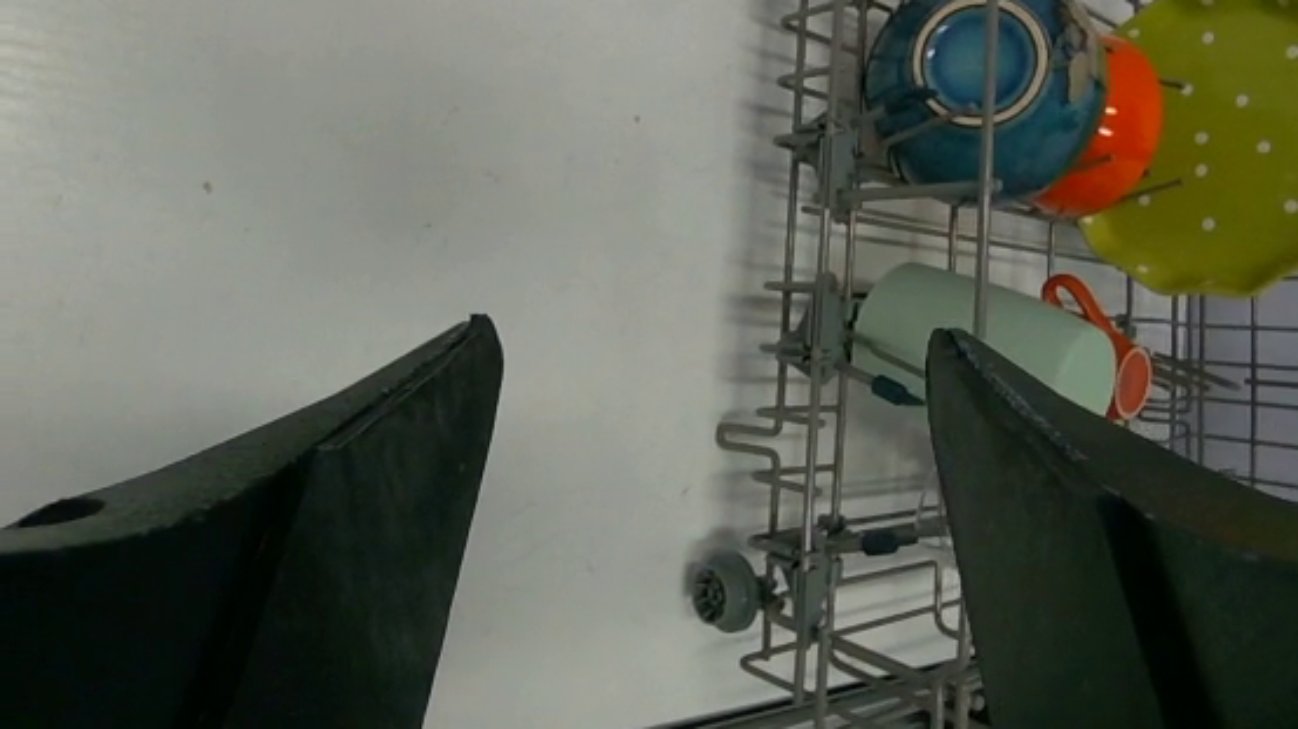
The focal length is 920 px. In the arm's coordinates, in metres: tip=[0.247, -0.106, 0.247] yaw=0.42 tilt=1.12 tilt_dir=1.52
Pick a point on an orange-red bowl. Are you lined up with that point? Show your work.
Orange-red bowl: at (1111, 162)
Where the gripper would land if lowered vertically: (277, 304)
Gap right in the image ≈ 0.386 m
Gap up in the image ≈ 0.076 m
Image right, in the arm's axes = (cos(yaw), sin(yaw)) = (cos(0.42), sin(0.42)) = (0.913, 0.408)
Image up, in the arm's axes = (-sin(yaw), cos(yaw)) = (-0.408, 0.913)
Move = gap right × image right + gap up × image up = 0.386 × (0.913, 0.408) + 0.076 × (-0.408, 0.913) = (0.321, 0.227) m
Target = tip + move = (0.247, -0.106) + (0.321, 0.227) = (0.568, 0.121) m
Distance to move = √(0.321² + 0.227²) = 0.393 m
Lined up (within 0.02 m)? 0.393 ≥ 0.02, so no
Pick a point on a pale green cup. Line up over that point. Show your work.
Pale green cup: at (919, 298)
Where the gripper would land if lowered vertically: (277, 304)
Gap right in the image ≈ 0.262 m
Gap up in the image ≈ 0.002 m
Image right, in the arm's axes = (cos(yaw), sin(yaw)) = (cos(0.42), sin(0.42)) = (0.913, 0.408)
Image up, in the arm's axes = (-sin(yaw), cos(yaw)) = (-0.408, 0.913)
Move = gap right × image right + gap up × image up = 0.262 × (0.913, 0.408) + 0.002 × (-0.408, 0.913) = (0.238, 0.109) m
Target = tip + move = (0.247, -0.106) + (0.238, 0.109) = (0.485, 0.003) m
Distance to move = √(0.238² + 0.109²) = 0.262 m
Lined up already (within 0.02 m)? 0.262 ≥ 0.02, so no
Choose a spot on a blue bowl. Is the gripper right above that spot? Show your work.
Blue bowl: at (924, 73)
Where the gripper would land if lowered vertically: (277, 304)
Gap right in the image ≈ 0.248 m
Gap up in the image ≈ 0.106 m
Image right, in the arm's axes = (cos(yaw), sin(yaw)) = (cos(0.42), sin(0.42)) = (0.913, 0.408)
Image up, in the arm's axes = (-sin(yaw), cos(yaw)) = (-0.408, 0.913)
Move = gap right × image right + gap up × image up = 0.248 × (0.913, 0.408) + 0.106 × (-0.408, 0.913) = (0.183, 0.198) m
Target = tip + move = (0.247, -0.106) + (0.183, 0.198) = (0.430, 0.092) m
Distance to move = √(0.183² + 0.198²) = 0.270 m
Lined up (within 0.02 m)? 0.270 ≥ 0.02, so no
